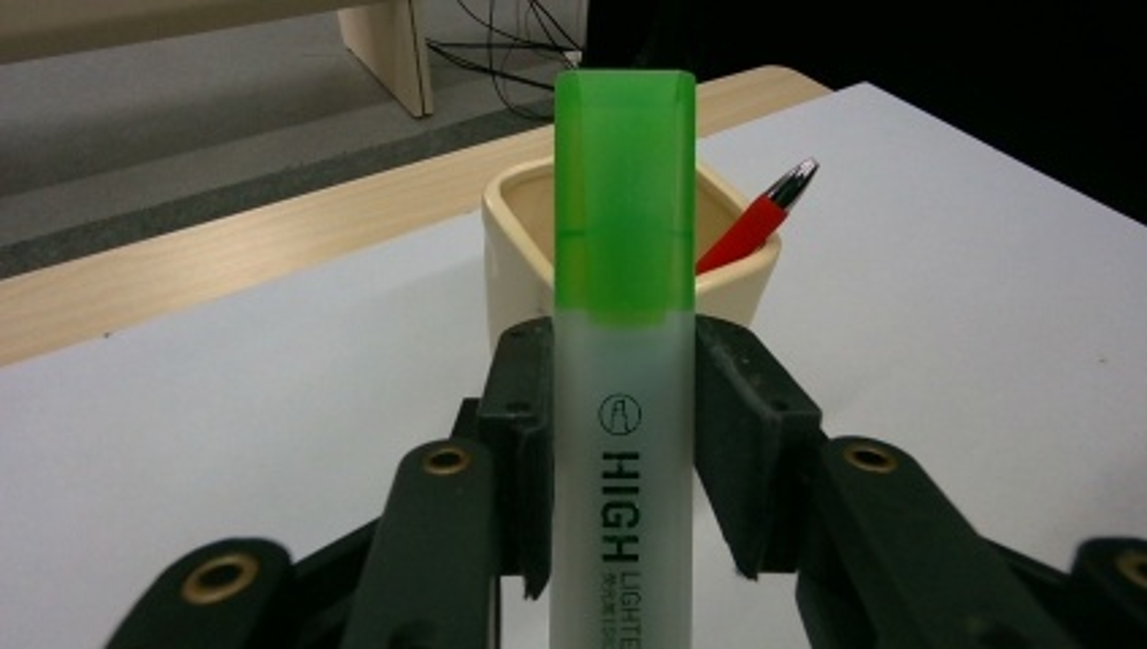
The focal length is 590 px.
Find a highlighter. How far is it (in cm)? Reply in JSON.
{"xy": [626, 109], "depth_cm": 8.4}
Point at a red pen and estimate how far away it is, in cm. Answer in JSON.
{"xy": [766, 212], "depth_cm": 18.4}
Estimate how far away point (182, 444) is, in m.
0.25
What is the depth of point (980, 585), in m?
0.05
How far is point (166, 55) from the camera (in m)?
1.90
